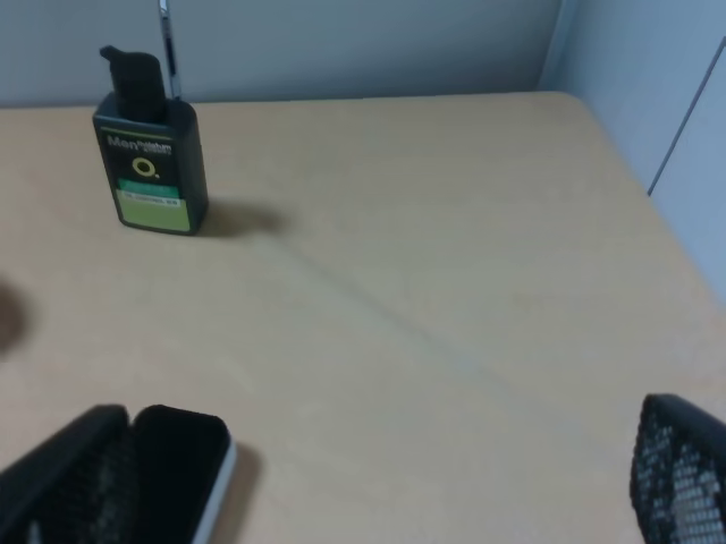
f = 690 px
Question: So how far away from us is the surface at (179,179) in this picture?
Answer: 0.498 metres

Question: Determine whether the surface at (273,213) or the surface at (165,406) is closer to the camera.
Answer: The surface at (165,406)

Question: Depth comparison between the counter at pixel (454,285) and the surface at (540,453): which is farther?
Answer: The counter at pixel (454,285)

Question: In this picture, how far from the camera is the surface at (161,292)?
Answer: 0.495 metres

